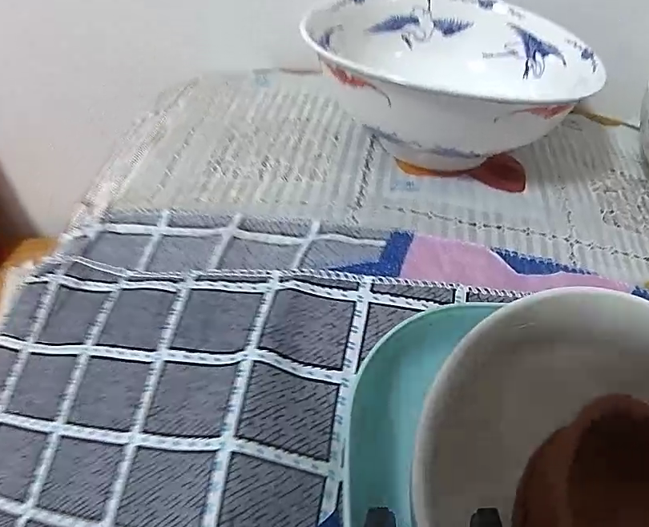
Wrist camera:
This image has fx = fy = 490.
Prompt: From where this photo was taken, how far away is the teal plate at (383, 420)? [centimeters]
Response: 15.1 cm

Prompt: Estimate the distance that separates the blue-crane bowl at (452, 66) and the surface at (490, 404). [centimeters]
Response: 29.5 cm

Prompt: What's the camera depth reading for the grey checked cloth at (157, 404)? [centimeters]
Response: 18.7 cm

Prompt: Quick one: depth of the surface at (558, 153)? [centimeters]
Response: 32.5 cm

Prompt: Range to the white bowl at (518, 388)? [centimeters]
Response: 12.8 cm

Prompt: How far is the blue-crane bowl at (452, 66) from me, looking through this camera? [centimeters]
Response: 34.5 cm

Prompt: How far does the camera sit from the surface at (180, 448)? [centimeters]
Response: 17.1 cm

